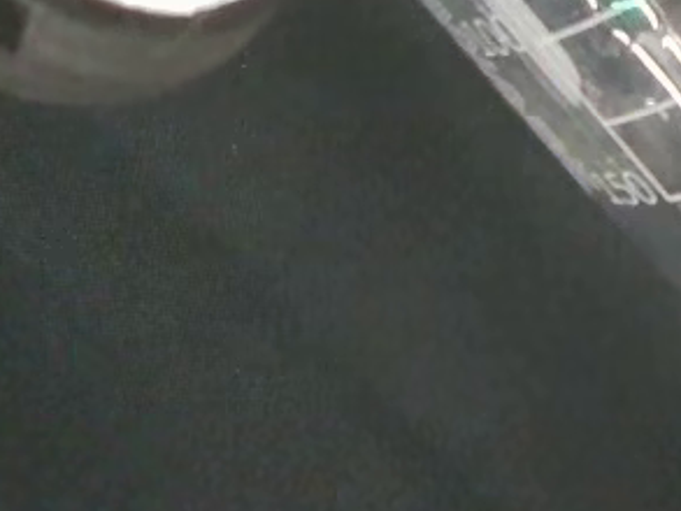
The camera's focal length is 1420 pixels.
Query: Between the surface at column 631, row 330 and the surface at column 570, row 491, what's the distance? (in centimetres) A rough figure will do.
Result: 4 cm
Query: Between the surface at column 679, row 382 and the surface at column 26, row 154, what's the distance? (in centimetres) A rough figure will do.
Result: 15 cm
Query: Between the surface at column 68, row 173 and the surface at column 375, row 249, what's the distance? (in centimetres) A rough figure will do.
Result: 6 cm
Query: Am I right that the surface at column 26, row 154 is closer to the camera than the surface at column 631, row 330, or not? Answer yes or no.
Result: Yes
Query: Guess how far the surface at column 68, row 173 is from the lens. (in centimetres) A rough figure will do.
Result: 25 cm
